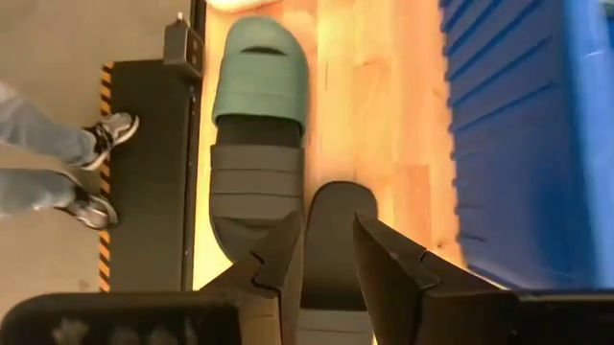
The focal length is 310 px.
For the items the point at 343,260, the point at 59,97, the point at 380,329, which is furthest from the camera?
the point at 59,97

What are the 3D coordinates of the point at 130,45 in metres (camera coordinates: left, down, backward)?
(0.705, -0.503, -1.249)

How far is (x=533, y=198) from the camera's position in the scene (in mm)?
218

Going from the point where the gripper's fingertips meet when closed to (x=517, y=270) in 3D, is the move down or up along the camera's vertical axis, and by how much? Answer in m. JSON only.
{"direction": "down", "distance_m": 0.062}

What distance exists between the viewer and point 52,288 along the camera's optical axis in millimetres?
1189

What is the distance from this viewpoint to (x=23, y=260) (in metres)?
1.201

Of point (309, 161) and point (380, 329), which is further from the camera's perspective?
point (309, 161)

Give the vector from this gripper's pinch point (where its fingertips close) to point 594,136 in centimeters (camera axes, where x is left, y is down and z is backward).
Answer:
(-14.1, -3.6, -5.4)

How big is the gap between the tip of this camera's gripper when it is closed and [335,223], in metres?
0.228

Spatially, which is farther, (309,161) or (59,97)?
(59,97)

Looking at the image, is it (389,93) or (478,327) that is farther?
(389,93)

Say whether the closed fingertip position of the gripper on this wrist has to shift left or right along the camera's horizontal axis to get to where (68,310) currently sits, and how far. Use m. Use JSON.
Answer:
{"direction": "left", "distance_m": 0.037}

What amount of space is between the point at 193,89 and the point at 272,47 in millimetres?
115

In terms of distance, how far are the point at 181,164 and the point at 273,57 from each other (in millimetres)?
165

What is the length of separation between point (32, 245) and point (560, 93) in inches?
64.01

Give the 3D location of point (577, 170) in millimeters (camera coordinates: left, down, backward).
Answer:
(-150, 0, -171)

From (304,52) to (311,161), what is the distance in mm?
135

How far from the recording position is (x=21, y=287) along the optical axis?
119.1 centimetres

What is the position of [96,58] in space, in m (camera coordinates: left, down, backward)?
(0.845, -0.449, -1.247)

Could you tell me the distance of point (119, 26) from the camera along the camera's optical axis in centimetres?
125.8

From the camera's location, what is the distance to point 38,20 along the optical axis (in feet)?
4.159

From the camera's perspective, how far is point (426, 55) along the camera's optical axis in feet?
1.246

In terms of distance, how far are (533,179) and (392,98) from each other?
0.193 meters

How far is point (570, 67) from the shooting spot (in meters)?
0.173

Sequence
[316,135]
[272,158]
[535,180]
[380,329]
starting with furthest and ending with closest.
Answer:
[316,135] > [272,158] > [535,180] > [380,329]

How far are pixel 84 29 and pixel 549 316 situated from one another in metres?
1.648

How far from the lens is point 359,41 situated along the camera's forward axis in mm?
383
